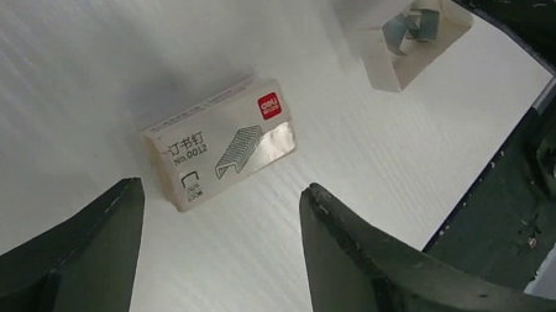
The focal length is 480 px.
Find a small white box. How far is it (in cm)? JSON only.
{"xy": [223, 139], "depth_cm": 17.0}
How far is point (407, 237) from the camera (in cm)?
26.7
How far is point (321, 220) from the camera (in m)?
0.119
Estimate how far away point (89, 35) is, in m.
0.155
